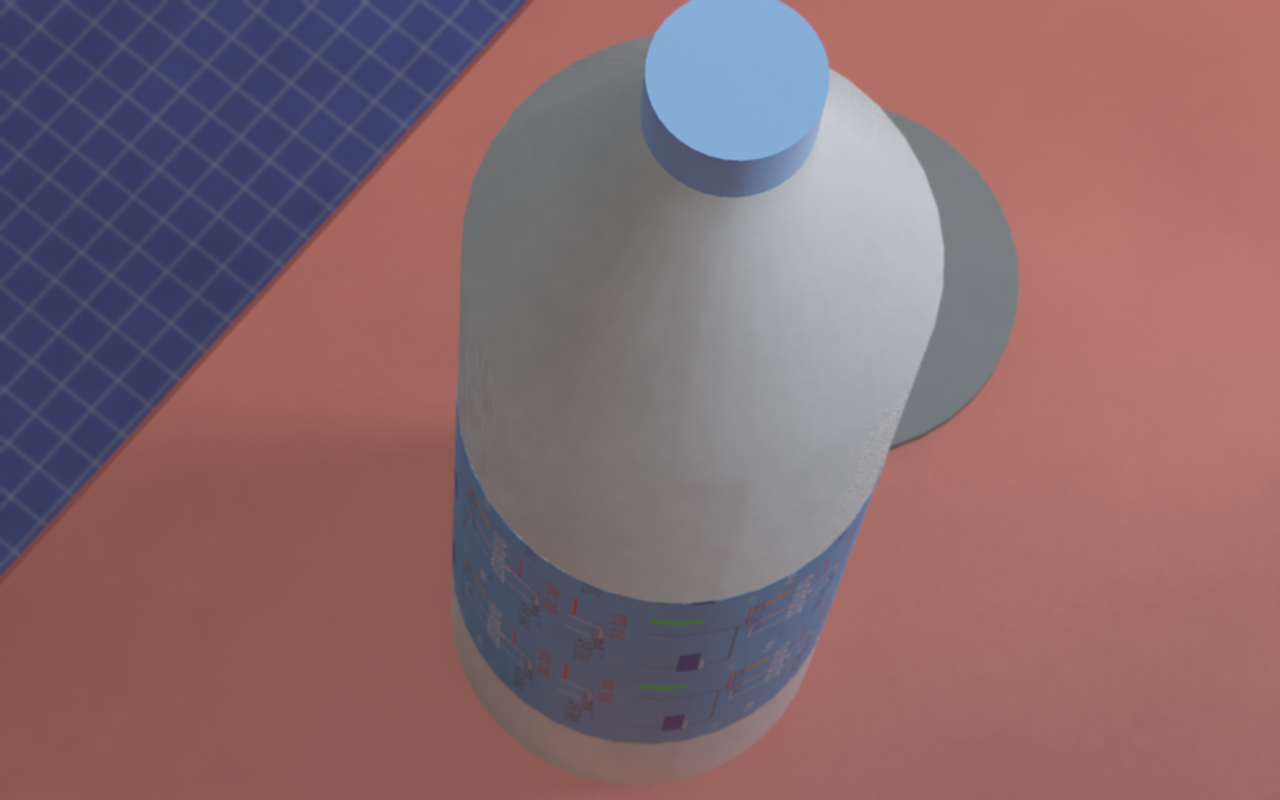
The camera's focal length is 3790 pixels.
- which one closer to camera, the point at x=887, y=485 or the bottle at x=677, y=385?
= bottle at x=677, y=385
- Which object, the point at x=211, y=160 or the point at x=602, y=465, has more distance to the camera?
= point at x=211, y=160
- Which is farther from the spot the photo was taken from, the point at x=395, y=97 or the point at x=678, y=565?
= point at x=395, y=97
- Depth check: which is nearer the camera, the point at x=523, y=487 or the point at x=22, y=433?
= point at x=523, y=487
